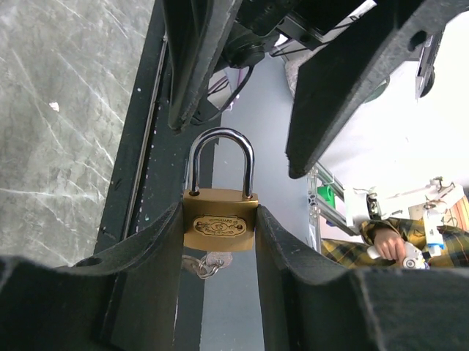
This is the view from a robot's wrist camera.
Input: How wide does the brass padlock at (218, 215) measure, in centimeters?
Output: 3.3
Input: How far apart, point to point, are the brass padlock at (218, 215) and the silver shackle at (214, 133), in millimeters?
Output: 40
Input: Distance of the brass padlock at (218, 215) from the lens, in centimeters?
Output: 13.9
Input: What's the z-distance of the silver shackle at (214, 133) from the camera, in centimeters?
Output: 13.0
